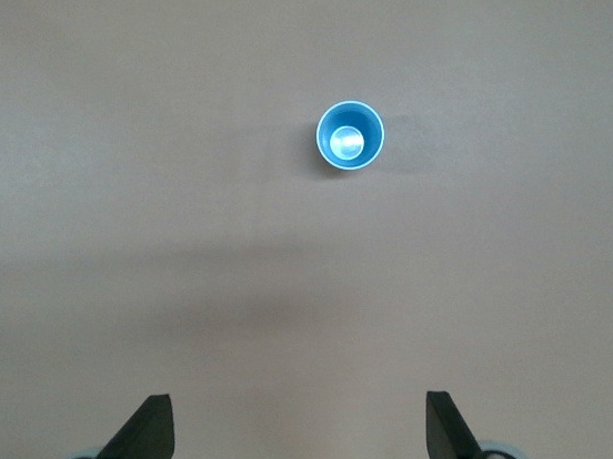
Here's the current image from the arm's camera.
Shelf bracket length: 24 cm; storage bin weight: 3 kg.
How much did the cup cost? Can't tell from the photo.
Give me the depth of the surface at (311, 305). ~643 mm.
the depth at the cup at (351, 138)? ~591 mm.
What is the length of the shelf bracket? 24 cm
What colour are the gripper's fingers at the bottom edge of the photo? The gripper's fingers are black.
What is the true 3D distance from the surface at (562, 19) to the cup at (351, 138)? ~327 mm.
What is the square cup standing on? The cup is round, not square, and it stands on a plain greyish-beige surface.
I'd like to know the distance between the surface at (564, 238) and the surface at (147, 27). ~665 mm.
